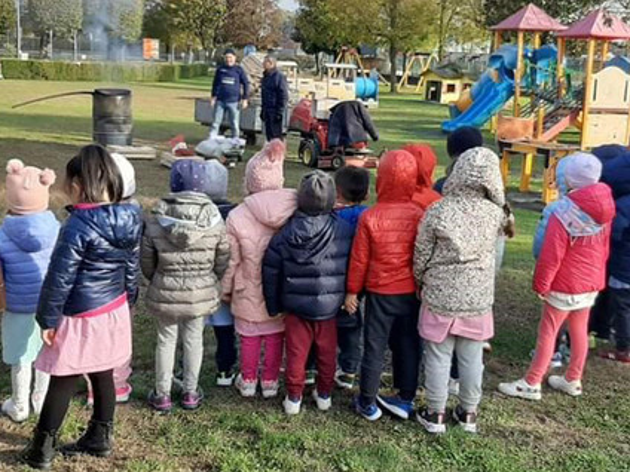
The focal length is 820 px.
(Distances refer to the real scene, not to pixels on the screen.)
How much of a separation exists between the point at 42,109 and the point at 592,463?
18755 millimetres

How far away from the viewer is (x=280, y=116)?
12.8m

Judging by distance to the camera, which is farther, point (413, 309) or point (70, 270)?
point (413, 309)

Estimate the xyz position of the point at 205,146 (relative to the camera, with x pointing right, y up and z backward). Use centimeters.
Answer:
(-140, 116, -1059)

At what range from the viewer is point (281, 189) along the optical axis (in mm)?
4481

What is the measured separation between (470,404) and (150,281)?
1.74 m

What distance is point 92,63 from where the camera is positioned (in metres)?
46.6

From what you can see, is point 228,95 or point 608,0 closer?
point 228,95

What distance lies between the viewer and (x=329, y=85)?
61.3 feet

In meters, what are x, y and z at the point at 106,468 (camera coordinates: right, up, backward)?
(-0.91, -1.02, -3.72)

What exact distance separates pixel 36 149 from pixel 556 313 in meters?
10.2

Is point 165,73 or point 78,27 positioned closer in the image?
point 165,73

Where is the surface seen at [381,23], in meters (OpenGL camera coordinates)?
(3.91, 12.60, -47.60)

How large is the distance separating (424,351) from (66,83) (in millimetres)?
33666

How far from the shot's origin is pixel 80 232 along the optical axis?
138 inches

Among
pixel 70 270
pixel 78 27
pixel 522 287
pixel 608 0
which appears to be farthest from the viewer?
pixel 78 27

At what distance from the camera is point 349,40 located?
158ft

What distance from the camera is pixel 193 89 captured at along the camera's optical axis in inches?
1380

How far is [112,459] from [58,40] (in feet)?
216

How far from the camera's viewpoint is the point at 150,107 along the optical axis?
23.2 meters

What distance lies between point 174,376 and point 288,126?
9975mm

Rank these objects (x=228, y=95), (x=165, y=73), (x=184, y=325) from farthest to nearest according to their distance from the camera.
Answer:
(x=165, y=73) → (x=228, y=95) → (x=184, y=325)

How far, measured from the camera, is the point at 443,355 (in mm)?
4137
